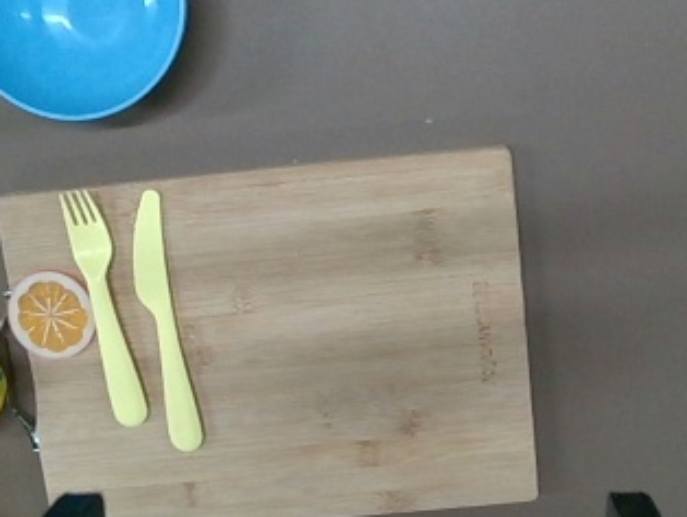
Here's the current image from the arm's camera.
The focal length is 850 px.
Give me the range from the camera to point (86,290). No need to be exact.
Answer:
Point (86,290) appears at a camera distance of 0.56 metres.
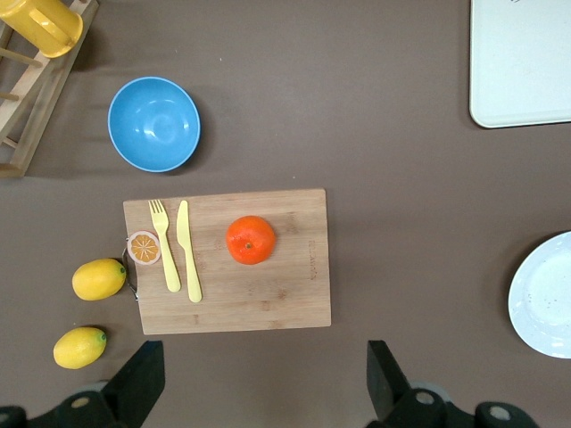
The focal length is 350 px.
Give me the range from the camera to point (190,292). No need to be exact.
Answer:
Point (190,292) appears at a camera distance of 0.58 metres.
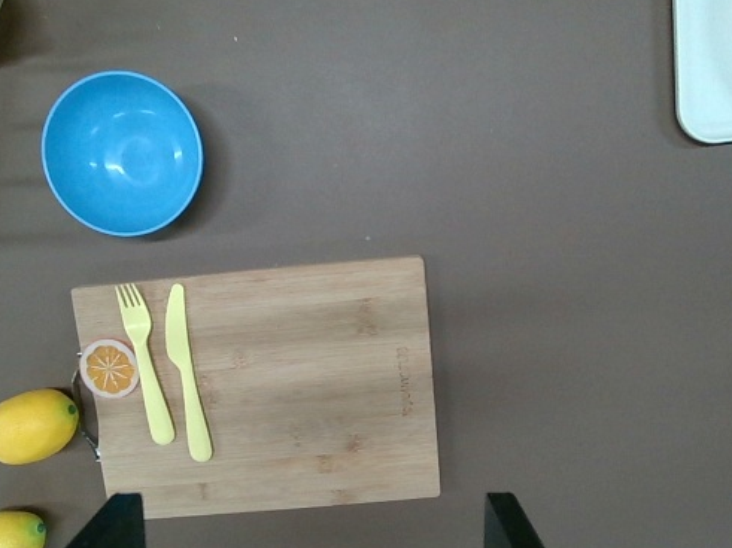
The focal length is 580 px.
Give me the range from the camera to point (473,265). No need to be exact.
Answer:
Point (473,265) appears at a camera distance of 0.54 metres.
